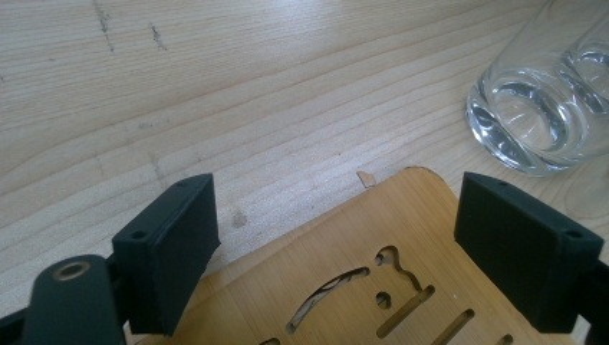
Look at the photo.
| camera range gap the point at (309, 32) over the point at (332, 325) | 6.7cm |
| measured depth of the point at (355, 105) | 15.7cm |
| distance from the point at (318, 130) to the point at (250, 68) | 4.6cm |
